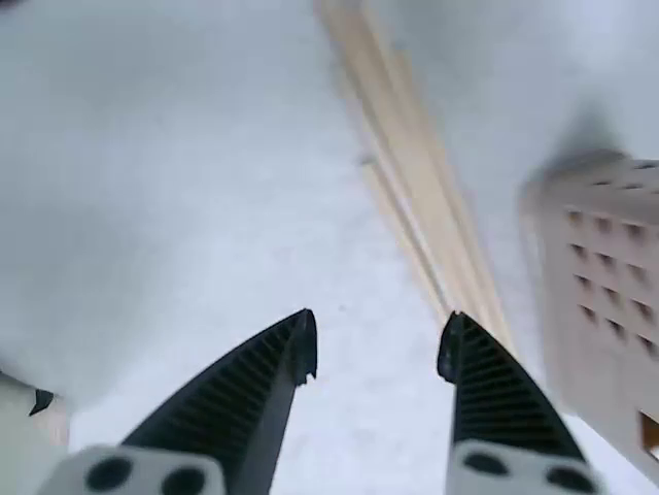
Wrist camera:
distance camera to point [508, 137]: 9 inches.
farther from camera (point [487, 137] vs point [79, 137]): Point [487, 137].
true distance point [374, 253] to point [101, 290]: 5 inches.
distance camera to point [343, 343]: 9 inches.
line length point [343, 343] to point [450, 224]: 3 inches.
